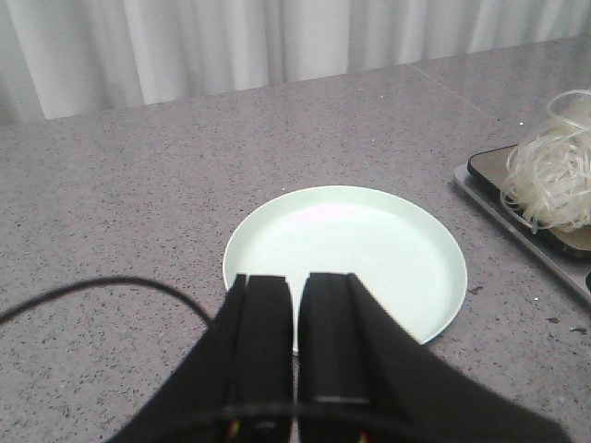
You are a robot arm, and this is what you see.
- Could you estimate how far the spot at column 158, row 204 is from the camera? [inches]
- Around 17.3 in.
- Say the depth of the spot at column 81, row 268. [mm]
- Around 374 mm.
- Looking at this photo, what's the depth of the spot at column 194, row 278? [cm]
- Around 36.1 cm.
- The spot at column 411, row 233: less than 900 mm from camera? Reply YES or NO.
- YES.
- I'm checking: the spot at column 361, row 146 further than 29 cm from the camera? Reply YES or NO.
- YES.
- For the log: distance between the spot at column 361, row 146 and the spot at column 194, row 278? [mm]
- Around 254 mm.
